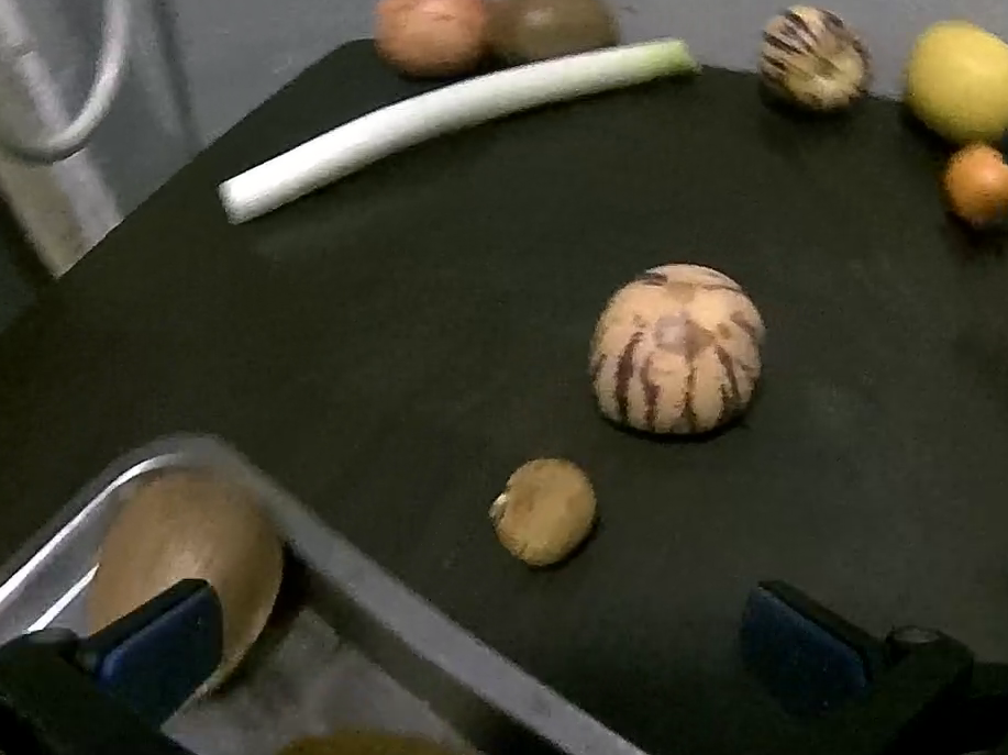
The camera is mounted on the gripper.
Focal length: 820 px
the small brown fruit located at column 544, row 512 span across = 2.6 centimeters
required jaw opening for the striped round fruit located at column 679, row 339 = 4.9 centimeters
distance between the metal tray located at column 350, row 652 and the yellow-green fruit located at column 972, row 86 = 33.0 centimeters
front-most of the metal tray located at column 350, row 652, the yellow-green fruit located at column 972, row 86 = The metal tray
